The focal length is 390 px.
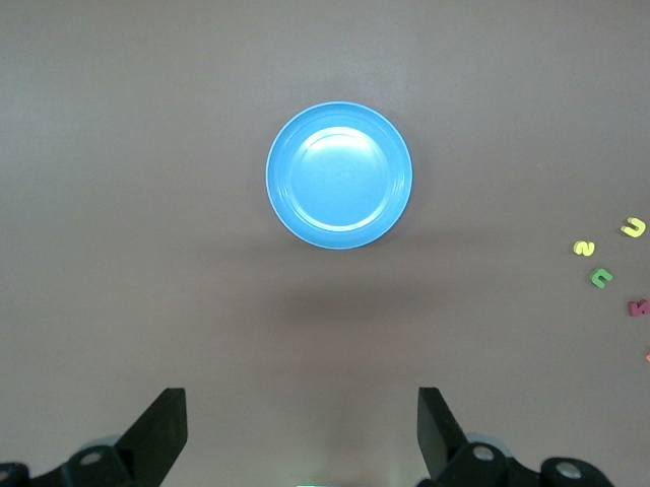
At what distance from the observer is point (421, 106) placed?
20.69 inches

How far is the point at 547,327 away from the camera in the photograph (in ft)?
1.91

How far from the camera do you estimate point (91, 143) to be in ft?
1.85

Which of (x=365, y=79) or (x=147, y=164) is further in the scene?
(x=147, y=164)

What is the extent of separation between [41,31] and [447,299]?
68.0cm

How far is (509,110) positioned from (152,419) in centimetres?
54.9

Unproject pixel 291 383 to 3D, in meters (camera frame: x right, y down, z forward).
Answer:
(-0.058, 0.217, 0.629)

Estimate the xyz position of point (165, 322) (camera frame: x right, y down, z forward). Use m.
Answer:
(-0.258, 0.117, 0.619)

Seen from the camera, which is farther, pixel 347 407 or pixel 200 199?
pixel 347 407

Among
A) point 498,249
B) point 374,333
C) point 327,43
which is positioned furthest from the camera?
point 374,333

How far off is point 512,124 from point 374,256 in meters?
0.26

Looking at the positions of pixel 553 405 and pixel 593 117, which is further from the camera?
pixel 553 405

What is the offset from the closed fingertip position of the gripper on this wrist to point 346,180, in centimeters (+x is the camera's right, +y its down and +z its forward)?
(3.6, -15.6, 38.2)

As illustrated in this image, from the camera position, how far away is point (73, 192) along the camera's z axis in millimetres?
581

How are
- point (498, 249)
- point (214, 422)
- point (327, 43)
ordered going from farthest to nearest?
1. point (214, 422)
2. point (498, 249)
3. point (327, 43)

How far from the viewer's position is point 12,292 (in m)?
0.62

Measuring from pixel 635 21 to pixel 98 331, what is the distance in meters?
0.87

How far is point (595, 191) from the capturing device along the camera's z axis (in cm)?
53.6

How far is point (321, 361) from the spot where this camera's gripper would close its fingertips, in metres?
0.47

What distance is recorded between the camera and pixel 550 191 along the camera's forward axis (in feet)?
1.77

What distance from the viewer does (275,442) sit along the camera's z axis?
25.91 inches

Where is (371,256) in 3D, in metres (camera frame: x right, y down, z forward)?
(0.063, 0.012, 0.575)

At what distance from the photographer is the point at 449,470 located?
0.325 ft

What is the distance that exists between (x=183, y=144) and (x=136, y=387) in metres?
0.41

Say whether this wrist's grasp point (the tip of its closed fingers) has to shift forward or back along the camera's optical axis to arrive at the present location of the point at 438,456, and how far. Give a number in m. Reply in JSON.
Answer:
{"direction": "back", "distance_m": 0.041}

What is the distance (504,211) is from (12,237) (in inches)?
29.05

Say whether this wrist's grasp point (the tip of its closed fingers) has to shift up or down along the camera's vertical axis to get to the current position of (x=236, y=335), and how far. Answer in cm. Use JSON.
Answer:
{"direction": "down", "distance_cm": 7.5}
